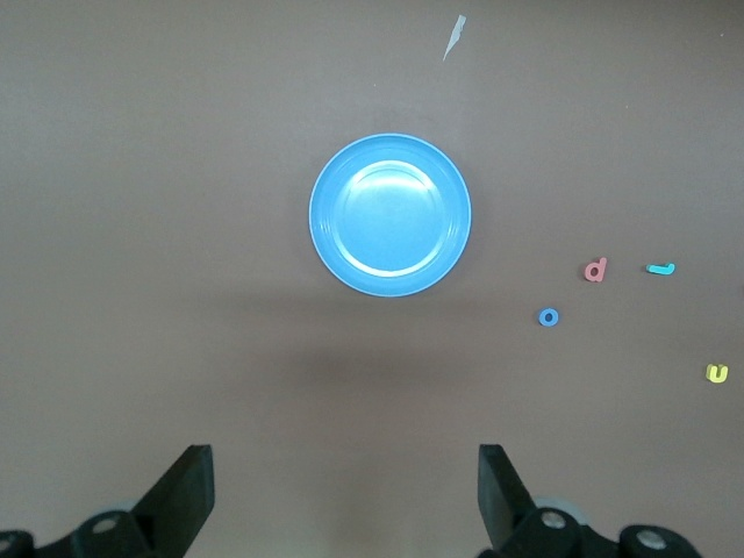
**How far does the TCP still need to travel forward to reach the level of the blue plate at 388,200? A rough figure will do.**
Looks like 41 cm.

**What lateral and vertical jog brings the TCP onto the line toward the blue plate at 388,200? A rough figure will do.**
Translate 3 cm to the right and 13 cm up.

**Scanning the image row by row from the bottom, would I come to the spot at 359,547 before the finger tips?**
Yes.

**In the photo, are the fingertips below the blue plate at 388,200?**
Yes.

